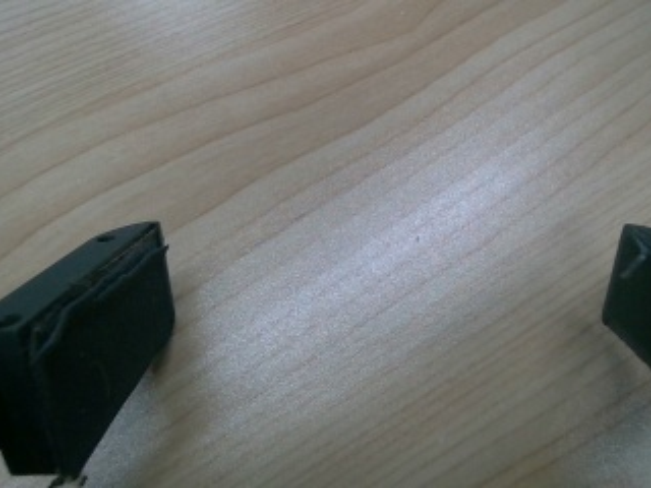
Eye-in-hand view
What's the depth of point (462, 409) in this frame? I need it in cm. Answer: It's about 8.9 cm away.
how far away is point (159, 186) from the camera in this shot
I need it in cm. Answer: It's about 11.2 cm away.
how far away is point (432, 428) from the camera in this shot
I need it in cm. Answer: Roughly 8.8 cm from the viewpoint.
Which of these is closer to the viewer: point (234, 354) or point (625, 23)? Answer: Point (234, 354), I think.
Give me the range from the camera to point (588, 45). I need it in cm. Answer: It's 13.0 cm away.
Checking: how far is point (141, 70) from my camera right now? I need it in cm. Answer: 12.8 cm, roughly.
